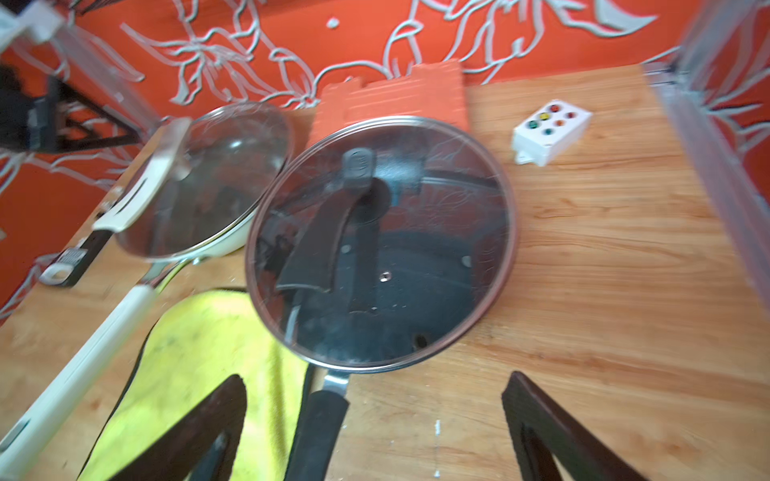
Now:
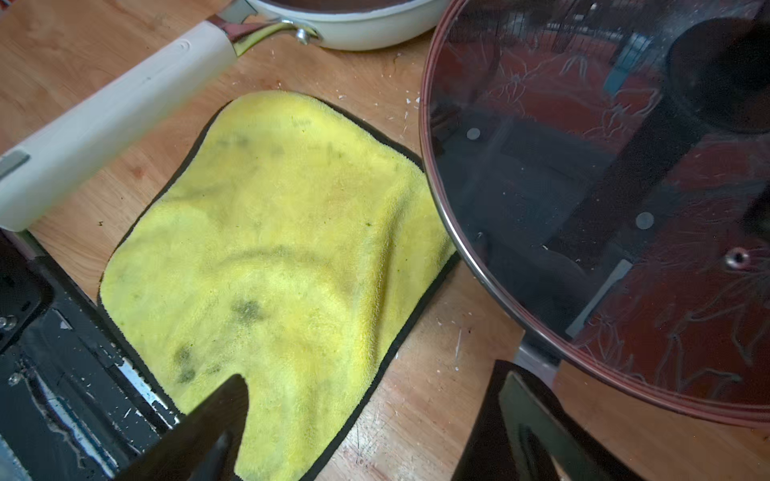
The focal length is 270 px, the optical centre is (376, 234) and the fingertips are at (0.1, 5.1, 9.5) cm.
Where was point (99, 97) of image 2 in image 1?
[68, 366]
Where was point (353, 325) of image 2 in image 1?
[261, 433]
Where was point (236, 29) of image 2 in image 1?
[156, 279]
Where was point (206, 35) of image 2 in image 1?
[135, 294]
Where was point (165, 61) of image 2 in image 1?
[110, 322]
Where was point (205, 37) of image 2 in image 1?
[134, 295]
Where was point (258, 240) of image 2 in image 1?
[189, 407]
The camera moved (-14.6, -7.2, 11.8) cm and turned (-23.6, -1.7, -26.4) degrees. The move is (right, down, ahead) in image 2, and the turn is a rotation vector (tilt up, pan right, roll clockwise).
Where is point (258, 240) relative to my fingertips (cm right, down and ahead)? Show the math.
Same point in image 1: (189, 407)
Lens distortion: small
Without the rotation = (189, 407) rotated by (23.6, 1.7, 26.4) degrees = (190, 195)
Shift in x = 190 − 258 = -68 px
Pixels from centre = 190 − 376 = -186 px
Depth = (focal length × move right − pixels from centre × move ahead) / shift = (270 × (-14.6) − (-186) × 11.8) / (-68) = (-3942 − (-2194.8)) / (-68) = -1747.2 / (-68) = 25.7 cm
Right of the camera = (x − centre x) × depth / focal length = (258 − 376) × 25.7 / 270 = -11.2 cm
Down from the camera = (y − centre y) × depth / focal length = (240 − 234) × 25.7 / 270 = 0.6 cm
From the fingertips = (right, down, depth) − fingertips = (-11.2, 0.6, 25.7) − (0.1, 5.1, 9.5) = (-11.3, -4.5, 16.2) cm
Would the fingertips close on that exact spot? no
